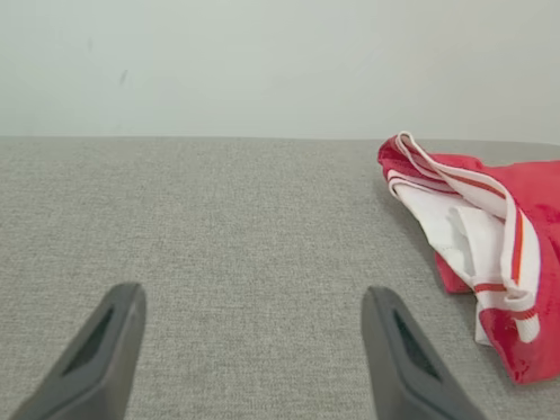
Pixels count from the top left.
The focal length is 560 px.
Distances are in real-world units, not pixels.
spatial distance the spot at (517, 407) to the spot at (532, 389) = 1.3 cm
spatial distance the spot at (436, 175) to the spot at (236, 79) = 36.6 cm
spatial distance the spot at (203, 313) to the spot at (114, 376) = 15.5 cm
